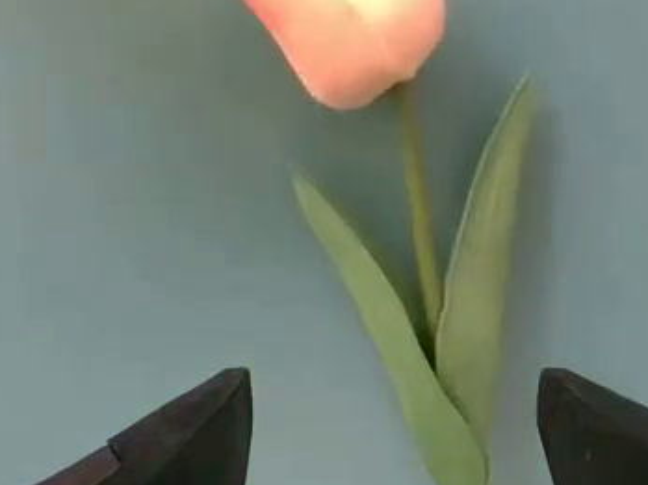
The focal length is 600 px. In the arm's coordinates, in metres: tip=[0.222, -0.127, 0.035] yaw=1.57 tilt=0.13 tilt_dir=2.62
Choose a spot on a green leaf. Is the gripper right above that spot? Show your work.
Green leaf: at (465, 342)
Spot straight below the gripper: (376, 329)
Offset right in the picture ≈ 0.023 m
Offset up in the picture ≈ -0.005 m
Picture right, in the arm's axes = (cos(yaw), sin(yaw)) = (cos(1.57), sin(1.57)) = (0.001, 1.000)
Picture up, in the arm's axes = (-sin(yaw), cos(yaw)) = (-1.000, 0.001)
Move = offset right · picture right + offset up · picture up = 0.023 · (0.001, 1.000) + (-0.005) · (-1.000, 0.001) = (0.005, 0.023) m
Goal = tip + move = (0.222, -0.127) + (0.005, 0.023) = (0.227, -0.104) m
Length of the move = √(0.005² + 0.023²) = 0.024 m
Lined up (within 0.02 m)? 0.024 ≥ 0.02, so no
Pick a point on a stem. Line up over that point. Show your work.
Stem: at (420, 179)
Spot straight below the gripper: (376, 329)
Offset right in the picture ≈ 0.011 m
Offset up in the picture ≈ 0.037 m
Picture right, in the arm's axes = (cos(yaw), sin(yaw)) = (cos(1.57), sin(1.57)) = (0.001, 1.000)
Picture up, in the arm's axes = (-sin(yaw), cos(yaw)) = (-1.000, 0.001)
Move = offset right · picture right + offset up · picture up = 0.011 · (0.001, 1.000) + 0.037 · (-1.000, 0.001) = (-0.037, 0.011) m
Goal = tip + move = (0.222, -0.127) + (-0.037, 0.011) = (0.185, -0.116) m
Length of the move = √((-0.037)² + 0.011²) = 0.039 m
Already lined up (within 0.02 m)? 0.039 ≥ 0.02, so no
